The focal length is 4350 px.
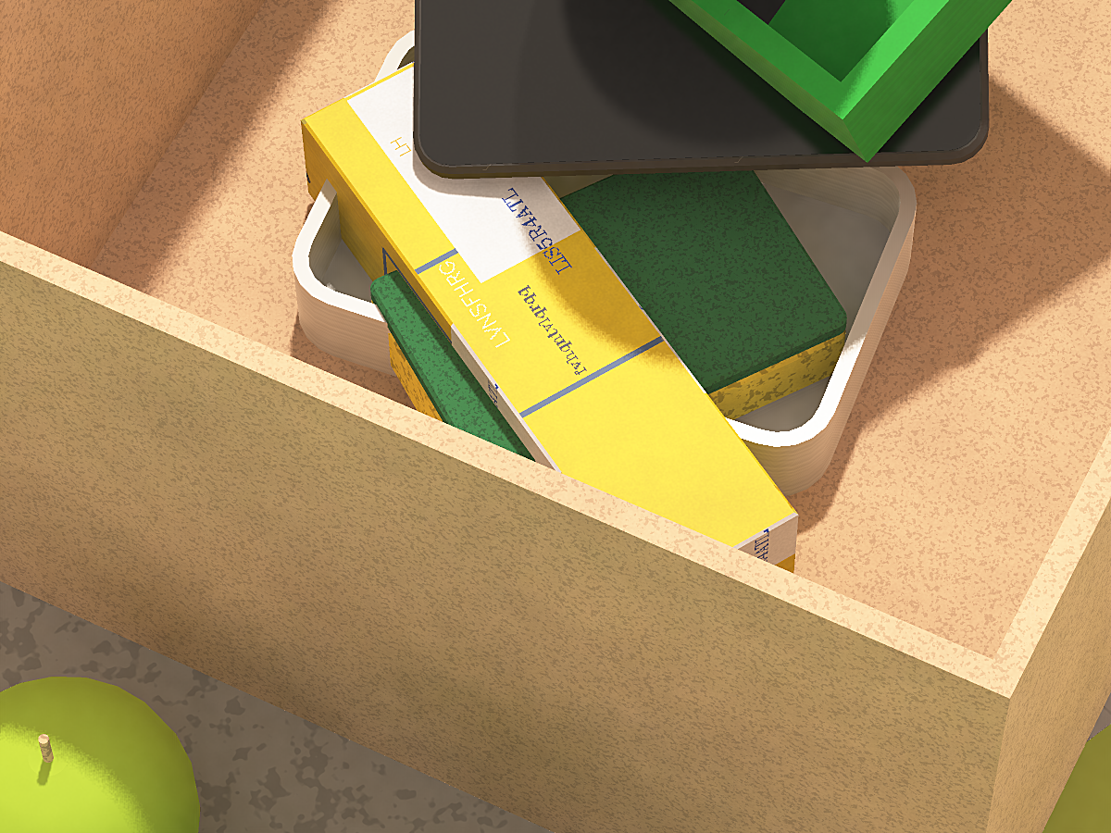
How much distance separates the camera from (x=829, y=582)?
3.643 ft

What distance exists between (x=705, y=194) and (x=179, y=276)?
0.469ft

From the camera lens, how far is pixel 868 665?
3.035ft

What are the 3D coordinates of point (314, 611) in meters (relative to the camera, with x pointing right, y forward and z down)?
(-0.058, 1.038, 0.047)

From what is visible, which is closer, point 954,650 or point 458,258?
point 954,650

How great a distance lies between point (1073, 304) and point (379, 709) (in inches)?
8.80

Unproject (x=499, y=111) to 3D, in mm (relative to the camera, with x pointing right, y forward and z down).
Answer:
(-14, 1121, -79)

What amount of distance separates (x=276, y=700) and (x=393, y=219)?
128mm

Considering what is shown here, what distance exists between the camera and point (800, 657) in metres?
0.937

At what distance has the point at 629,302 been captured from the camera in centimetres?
110.7

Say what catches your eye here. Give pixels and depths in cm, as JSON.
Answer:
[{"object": "box", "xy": [543, 325], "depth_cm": 110.4}]

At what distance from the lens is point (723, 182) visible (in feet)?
3.732

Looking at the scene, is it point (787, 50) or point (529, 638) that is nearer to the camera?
point (529, 638)

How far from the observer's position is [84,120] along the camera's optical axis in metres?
1.115

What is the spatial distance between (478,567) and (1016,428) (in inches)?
8.29

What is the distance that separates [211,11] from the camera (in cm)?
116.9

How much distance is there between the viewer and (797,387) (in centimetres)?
113.2

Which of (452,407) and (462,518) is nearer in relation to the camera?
(462,518)
